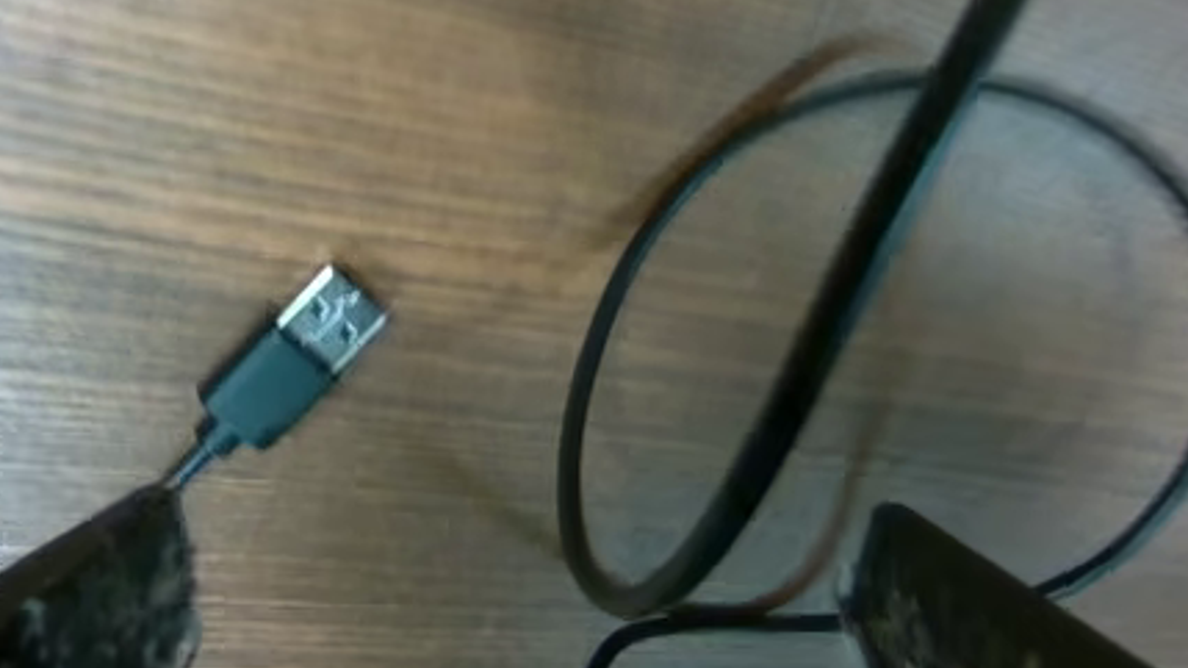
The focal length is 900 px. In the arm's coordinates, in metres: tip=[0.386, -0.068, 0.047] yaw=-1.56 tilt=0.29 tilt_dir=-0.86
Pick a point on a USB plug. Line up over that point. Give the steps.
USB plug: at (278, 372)
Spot straight below the gripper: (449, 330)
Offset right in the image ≈ -0.028 m
Offset up in the image ≈ -0.004 m
Image right, in the arm's axes = (cos(yaw), sin(yaw)) = (cos(-1.56), sin(-1.56)) = (0.011, -1.000)
Image up, in the arm's axes = (-sin(yaw), cos(yaw)) = (1.000, 0.011)
Move = offset right · image right + offset up · image up = -0.028 · (0.011, -1.000) + (-0.004) · (1.000, 0.011) = (-0.004, 0.028) m
Target = tip + move = (0.386, -0.068) + (-0.004, 0.028) = (0.382, -0.040) m
Distance to move = √((-0.004)² + 0.028²) = 0.028 m
Lined up before the move (within 0.02 m)? 0.028 ≥ 0.02, so no
